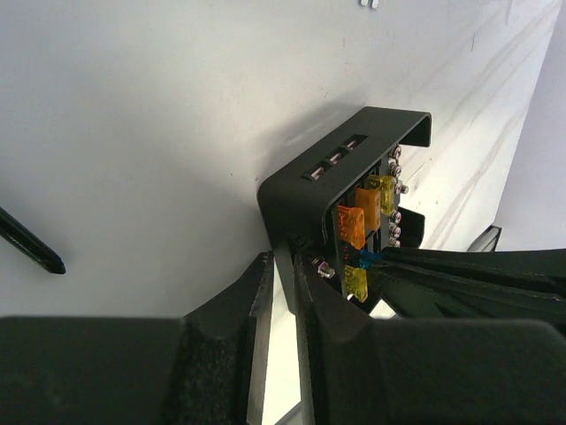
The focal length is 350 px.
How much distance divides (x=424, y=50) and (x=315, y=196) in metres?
0.152

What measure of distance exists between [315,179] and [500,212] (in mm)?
625

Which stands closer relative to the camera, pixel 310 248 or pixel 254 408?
pixel 254 408

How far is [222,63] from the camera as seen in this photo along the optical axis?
109mm

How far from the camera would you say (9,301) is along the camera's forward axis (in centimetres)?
8.3

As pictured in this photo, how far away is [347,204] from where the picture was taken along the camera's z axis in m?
0.147

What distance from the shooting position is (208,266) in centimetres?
13.0

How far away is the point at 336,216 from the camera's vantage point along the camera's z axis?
5.51 inches

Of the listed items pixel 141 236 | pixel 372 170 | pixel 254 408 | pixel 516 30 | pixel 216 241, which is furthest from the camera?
pixel 516 30

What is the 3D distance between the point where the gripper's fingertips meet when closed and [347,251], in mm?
36

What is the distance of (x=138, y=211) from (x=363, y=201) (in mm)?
90

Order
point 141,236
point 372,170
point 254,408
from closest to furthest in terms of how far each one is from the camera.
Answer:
point 254,408 < point 141,236 < point 372,170

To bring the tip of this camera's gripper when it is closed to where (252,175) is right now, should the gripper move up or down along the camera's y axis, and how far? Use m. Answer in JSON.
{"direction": "up", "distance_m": 0.033}

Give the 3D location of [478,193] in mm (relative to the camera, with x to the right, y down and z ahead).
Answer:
(252, -27, 444)

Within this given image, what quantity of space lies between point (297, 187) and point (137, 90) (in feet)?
0.206

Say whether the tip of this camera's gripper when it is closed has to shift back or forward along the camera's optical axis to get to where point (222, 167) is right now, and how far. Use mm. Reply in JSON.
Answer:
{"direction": "back", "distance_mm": 28}

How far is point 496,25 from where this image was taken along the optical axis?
304 mm

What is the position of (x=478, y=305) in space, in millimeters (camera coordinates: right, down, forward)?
(69, 32, 121)

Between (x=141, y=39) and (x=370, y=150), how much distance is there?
9.2 cm

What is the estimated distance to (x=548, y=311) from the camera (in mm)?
107

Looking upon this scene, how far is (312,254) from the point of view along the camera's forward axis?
149 mm

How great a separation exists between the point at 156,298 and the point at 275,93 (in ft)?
0.279

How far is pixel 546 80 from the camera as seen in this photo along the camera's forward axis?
1.709ft

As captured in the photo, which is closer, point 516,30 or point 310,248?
point 310,248

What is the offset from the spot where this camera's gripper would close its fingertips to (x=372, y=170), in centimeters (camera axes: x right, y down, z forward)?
(4.6, -3.7, 0.5)

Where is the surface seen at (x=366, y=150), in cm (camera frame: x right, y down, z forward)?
(3.4, -2.6, 14.2)

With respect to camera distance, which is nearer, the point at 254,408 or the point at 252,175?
the point at 254,408
